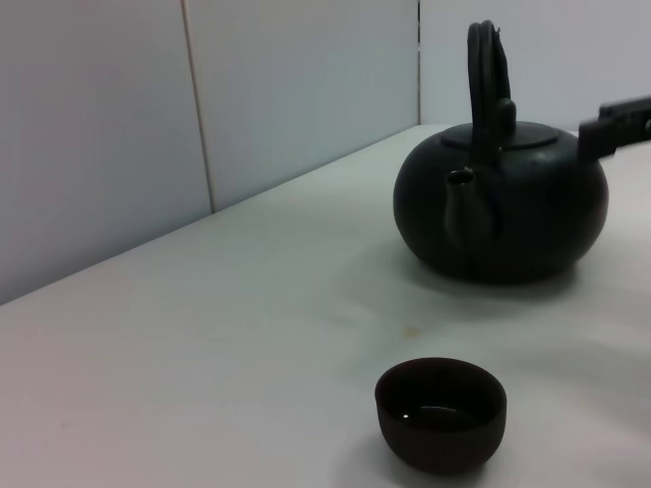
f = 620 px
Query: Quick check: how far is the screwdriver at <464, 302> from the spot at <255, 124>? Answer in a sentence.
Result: I can't answer that: there isn't a screwdriver in the photo.
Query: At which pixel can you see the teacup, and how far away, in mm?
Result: <440, 412>, 271 millimetres
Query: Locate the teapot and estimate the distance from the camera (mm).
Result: <498, 208>, 355 millimetres
